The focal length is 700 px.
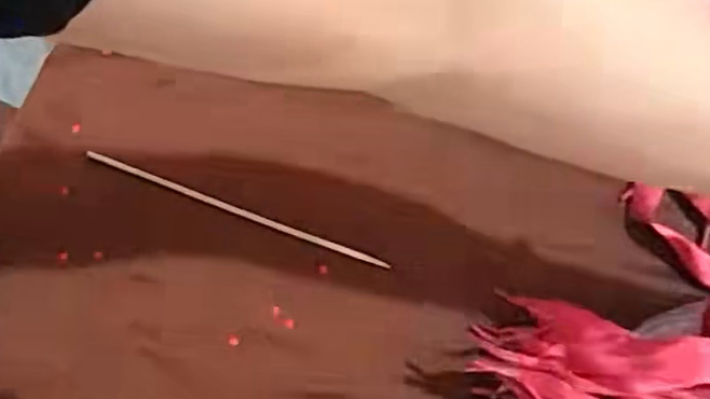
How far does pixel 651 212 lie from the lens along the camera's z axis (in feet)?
1.490

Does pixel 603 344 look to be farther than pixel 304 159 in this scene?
No

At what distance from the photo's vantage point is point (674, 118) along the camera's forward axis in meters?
0.249

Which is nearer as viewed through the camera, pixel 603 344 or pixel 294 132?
pixel 603 344

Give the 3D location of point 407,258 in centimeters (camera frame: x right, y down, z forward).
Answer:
(2.9, 3.5, 42.7)

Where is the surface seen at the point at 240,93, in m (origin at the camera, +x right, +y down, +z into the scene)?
(-0.075, -0.068, 0.443)

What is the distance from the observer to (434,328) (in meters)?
0.418

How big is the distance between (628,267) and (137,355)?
304mm

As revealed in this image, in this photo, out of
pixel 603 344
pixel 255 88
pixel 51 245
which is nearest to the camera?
pixel 603 344

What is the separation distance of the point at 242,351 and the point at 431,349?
10.9 centimetres

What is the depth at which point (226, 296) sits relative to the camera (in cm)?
41.2

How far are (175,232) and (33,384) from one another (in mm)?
121

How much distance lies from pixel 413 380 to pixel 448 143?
150 mm

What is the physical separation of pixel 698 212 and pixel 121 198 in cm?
34.6

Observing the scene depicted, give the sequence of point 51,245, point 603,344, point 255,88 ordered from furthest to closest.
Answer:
point 255,88 > point 51,245 > point 603,344

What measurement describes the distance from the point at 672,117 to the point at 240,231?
0.249 meters

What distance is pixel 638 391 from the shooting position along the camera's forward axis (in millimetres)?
338

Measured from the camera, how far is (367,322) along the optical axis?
0.416 m

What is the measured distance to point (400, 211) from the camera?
43.3 cm

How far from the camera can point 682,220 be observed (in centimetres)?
45.5

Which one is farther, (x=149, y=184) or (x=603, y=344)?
(x=149, y=184)

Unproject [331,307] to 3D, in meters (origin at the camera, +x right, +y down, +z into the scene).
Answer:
(-0.015, 0.064, 0.416)

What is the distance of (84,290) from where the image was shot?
397mm
